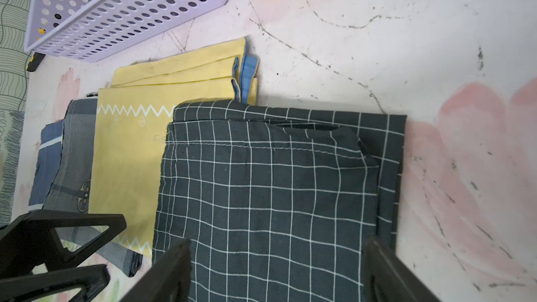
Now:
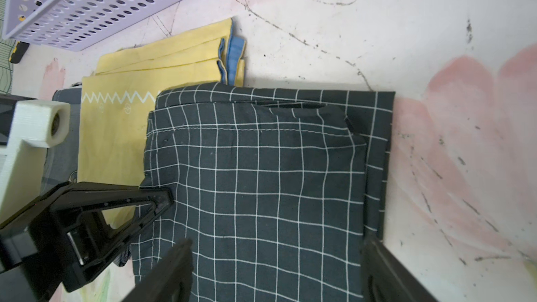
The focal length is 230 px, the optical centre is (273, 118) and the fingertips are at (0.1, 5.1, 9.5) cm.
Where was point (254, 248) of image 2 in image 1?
[266, 265]
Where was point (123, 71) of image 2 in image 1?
[138, 85]
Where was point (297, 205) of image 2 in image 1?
[310, 224]
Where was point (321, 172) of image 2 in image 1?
[334, 192]
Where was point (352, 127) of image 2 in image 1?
[365, 149]
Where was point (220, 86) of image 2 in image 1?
[233, 104]
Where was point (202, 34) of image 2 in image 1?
[216, 52]
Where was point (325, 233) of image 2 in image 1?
[337, 253]
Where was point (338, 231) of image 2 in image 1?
[350, 252]
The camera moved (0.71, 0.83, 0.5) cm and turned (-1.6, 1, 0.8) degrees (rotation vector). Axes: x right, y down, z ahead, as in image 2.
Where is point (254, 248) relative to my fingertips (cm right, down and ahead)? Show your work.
Match in image 1: (266, 265)
Lens distortion: small
Corrected for the turn = (266, 265) rotated by (1.6, -1, -0.8) degrees = (264, 256)
Shift in x = 264 - 254 = 10 px
Pixels from centre = 264 - 273 = -9 px
Depth = (focal length × move right - pixels from centre × move ahead) / shift = (230 × 0.71 - (-9) × 0.5) / 10 = (163.3 - (-4.5)) / 10 = 167.8 / 10 = 16.8 cm
Right of the camera ≈ -1.4 cm
Down from the camera ≈ 8.9 cm
Offset = (right, down, depth) - fingertips = (-1.4, 8.9, 16.8) - (0.1, 5.1, 9.5) = (-1.5, 3.8, 7.3) cm
Between the fingers? no
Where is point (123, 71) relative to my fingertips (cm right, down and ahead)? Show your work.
Match in image 1: (138, 85)
Lens distortion: small
Corrected for the turn = (138, 85) rotated by (1.6, -1, -0.8) degrees = (131, 80)
Shift in y = 80 - 71 = 9 px, too small to triangulate
Estimated depth ≈ 26.8 cm
Right of the camera ≈ -17.5 cm
Down from the camera ≈ -5.1 cm
Offset = (right, down, depth) - fingertips = (-17.5, -5.1, 26.8) - (0.1, 5.1, 9.5) = (-17.6, -10.2, 17.3) cm
Between the fingers? no
